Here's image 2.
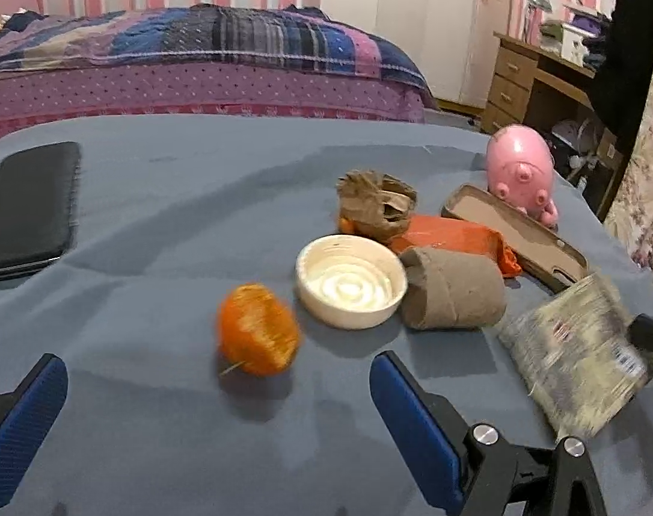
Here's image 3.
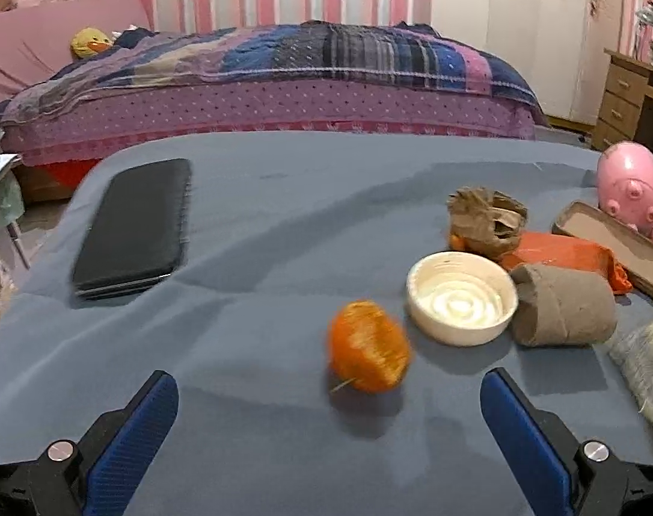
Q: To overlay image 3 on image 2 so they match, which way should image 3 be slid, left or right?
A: Left.
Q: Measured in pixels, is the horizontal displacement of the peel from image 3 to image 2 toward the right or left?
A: Left.
